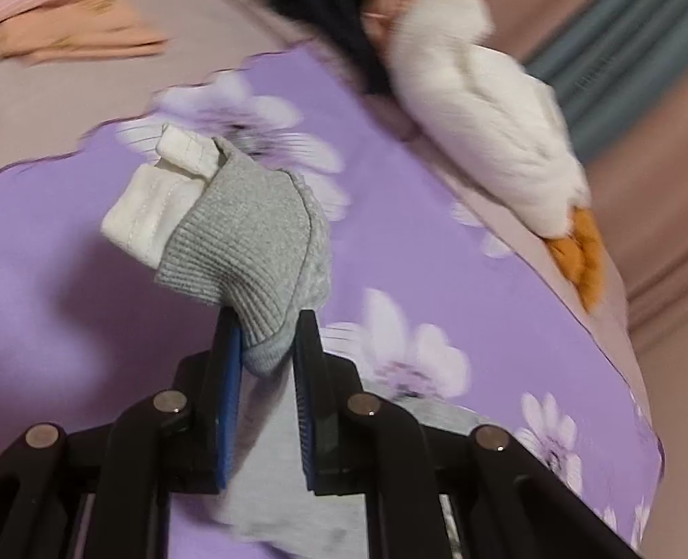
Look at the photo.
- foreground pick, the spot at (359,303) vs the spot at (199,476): the spot at (199,476)
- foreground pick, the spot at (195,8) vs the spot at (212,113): the spot at (212,113)
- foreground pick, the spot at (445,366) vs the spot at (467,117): the spot at (445,366)
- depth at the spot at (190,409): 7 cm
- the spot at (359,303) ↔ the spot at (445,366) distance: 13 cm
